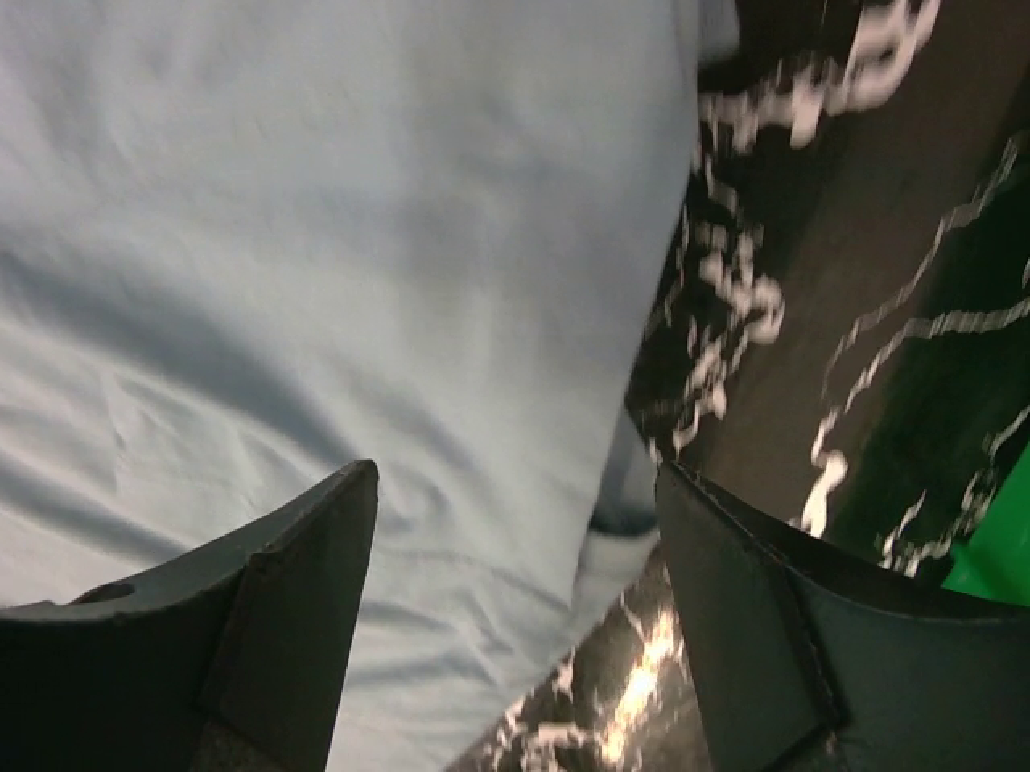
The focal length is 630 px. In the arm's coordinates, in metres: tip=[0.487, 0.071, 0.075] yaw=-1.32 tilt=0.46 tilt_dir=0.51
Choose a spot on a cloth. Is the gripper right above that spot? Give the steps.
Cloth: at (316, 234)
Where the gripper would land: (540, 375)
Gap right in the image ≈ -0.069 m
Gap up in the image ≈ 0.045 m
Image right, in the arm's axes = (cos(yaw), sin(yaw)) = (cos(-1.32), sin(-1.32)) = (0.248, -0.969)
Image up, in the arm's axes = (-sin(yaw), cos(yaw)) = (0.969, 0.248)
Move = gap right × image right + gap up × image up = -0.069 × (0.248, -0.969) + 0.045 × (0.969, 0.248) = (0.026, 0.078) m
New position = tip + move = (0.487, 0.071) + (0.026, 0.078) = (0.513, 0.149) m
Length of the move = √(0.026² + 0.078²) = 0.082 m
Lined up (within 0.02 m)? 0.082 ≥ 0.02, so no
